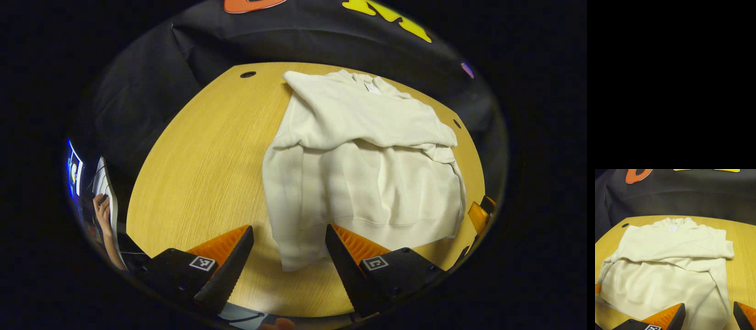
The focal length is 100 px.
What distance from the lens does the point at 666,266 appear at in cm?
28.5

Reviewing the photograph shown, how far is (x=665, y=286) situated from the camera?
0.774 feet

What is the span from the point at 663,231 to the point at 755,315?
46.1 centimetres

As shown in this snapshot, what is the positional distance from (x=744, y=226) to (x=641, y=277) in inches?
22.20

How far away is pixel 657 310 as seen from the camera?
19.0cm

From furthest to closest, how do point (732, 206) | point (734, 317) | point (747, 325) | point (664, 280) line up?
point (732, 206) → point (664, 280) → point (734, 317) → point (747, 325)

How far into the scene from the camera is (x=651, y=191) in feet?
1.81

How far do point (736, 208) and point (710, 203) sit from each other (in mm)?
155

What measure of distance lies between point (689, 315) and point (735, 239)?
36.8 cm

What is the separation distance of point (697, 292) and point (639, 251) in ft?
0.86

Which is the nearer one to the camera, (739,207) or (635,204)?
(739,207)

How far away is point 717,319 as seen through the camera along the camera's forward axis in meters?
0.15

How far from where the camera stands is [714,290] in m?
0.20

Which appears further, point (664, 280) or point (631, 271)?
point (631, 271)

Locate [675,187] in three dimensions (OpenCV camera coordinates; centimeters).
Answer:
(-4.0, -41.4, 49.8)

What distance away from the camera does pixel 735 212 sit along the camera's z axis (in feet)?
1.57

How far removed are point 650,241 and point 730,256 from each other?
307 mm

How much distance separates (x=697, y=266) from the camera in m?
0.27

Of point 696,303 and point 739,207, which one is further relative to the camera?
point 739,207

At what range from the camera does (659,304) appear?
0.20m

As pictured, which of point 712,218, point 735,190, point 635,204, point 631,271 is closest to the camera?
point 631,271

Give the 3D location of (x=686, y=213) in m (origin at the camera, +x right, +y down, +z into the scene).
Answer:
(0.054, -0.257, 0.598)

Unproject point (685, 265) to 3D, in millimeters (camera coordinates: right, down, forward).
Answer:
(27, 48, 268)
